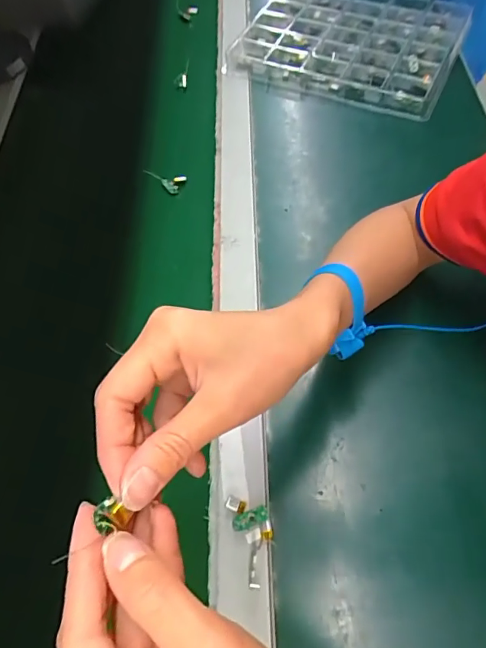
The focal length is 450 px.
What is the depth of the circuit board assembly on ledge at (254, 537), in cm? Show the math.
Edges: (232, 496), (259, 589)
True size: about 7.5 cm
Size in the image = sqrt((259 - 232)^2 + (589 - 496)^2) = 97 px
Distance = focal length * true size / size in the image = 450 * 7.5 / 97 = 34.8 cm
